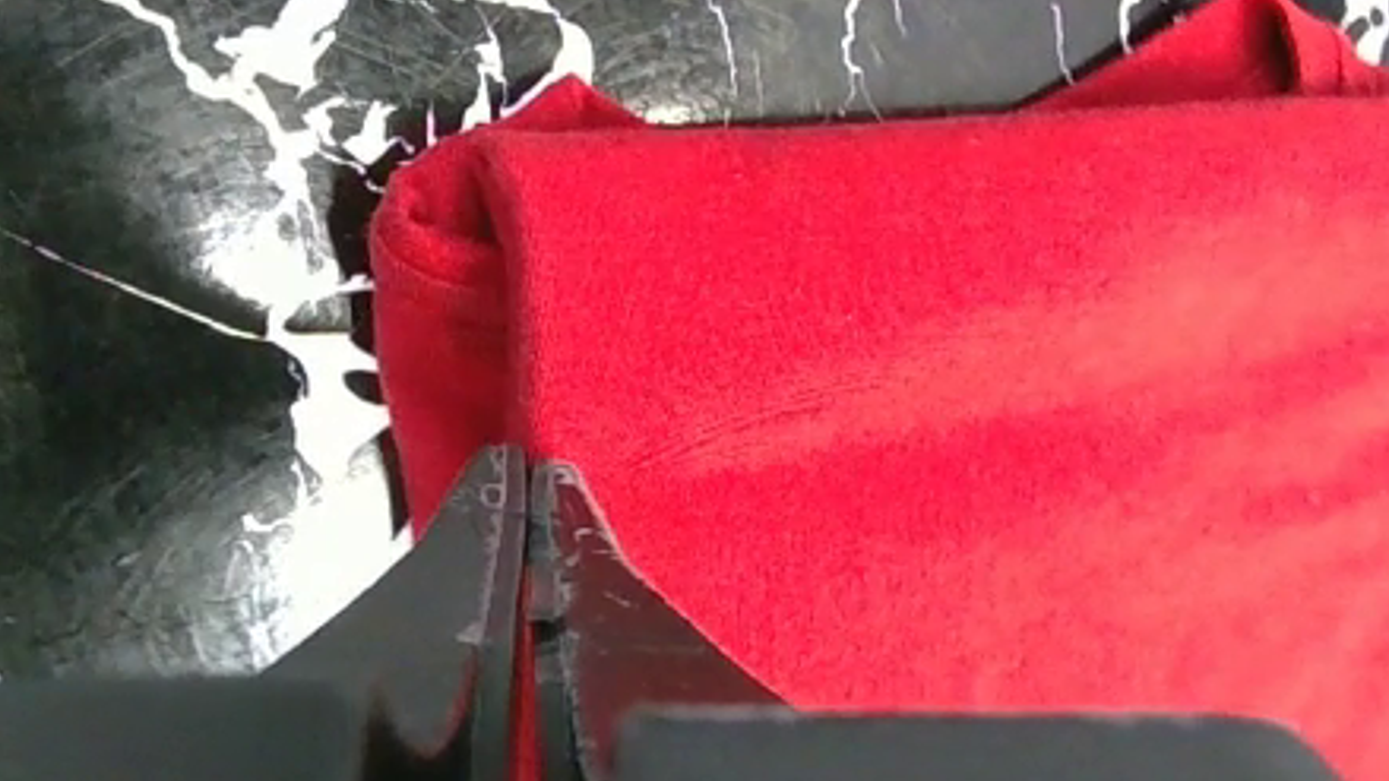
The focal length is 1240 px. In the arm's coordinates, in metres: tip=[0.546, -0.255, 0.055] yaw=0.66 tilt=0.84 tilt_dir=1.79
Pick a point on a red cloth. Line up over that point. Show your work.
Red cloth: at (1058, 406)
Going straight down, the gripper lands at: (450, 439)
Offset right in the image ≈ 0.105 m
Offset up in the image ≈ 0.000 m
Image right, in the arm's axes = (cos(yaw), sin(yaw)) = (cos(0.66), sin(0.66)) = (0.790, 0.613)
Image up, in the arm's axes = (-sin(yaw), cos(yaw)) = (-0.613, 0.790)
Move = offset right × image right + offset up × image up = 0.105 × (0.790, 0.613) + 0.000 × (-0.613, 0.790) = (0.083, 0.064) m
Goal = tip + move = (0.546, -0.255) + (0.083, 0.064) = (0.629, -0.191) m
Length of the move = √(0.083² + 0.064²) = 0.105 m
Lined up to begin with (within 0.02 m)? 0.105 ≥ 0.02, so no
